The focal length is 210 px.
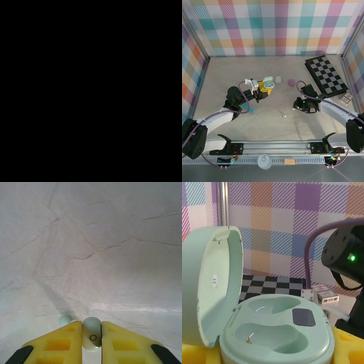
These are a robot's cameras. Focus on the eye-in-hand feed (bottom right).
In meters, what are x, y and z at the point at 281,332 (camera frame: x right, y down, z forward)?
(0.003, 0.021, 0.074)

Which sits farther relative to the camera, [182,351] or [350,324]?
[350,324]

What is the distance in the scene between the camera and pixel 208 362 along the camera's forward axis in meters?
0.064

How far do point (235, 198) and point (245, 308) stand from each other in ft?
2.607

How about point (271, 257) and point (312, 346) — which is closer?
point (312, 346)

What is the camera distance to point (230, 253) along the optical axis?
99 millimetres

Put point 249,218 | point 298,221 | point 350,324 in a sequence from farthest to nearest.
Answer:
1. point 249,218
2. point 298,221
3. point 350,324

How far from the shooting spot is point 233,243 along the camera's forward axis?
0.097 m

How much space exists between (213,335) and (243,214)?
796 millimetres

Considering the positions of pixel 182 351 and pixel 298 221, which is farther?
pixel 298 221

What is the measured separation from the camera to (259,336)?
0.074 meters

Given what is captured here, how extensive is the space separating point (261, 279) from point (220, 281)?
0.587m

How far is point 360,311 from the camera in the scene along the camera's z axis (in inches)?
10.75

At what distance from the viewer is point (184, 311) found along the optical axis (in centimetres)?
5.7

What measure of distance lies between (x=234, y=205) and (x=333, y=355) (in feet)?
2.721

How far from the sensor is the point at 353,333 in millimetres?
249

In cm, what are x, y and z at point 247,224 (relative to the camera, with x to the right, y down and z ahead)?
(-10.3, -19.3, 83.0)

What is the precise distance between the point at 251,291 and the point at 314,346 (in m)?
0.539

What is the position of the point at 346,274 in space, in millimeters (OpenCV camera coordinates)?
(90, 2, 254)

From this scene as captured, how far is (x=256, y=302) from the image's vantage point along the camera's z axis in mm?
99

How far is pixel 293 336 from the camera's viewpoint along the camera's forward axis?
0.072 meters

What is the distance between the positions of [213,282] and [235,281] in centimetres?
1.9

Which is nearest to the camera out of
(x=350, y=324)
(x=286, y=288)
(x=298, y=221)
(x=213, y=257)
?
(x=213, y=257)
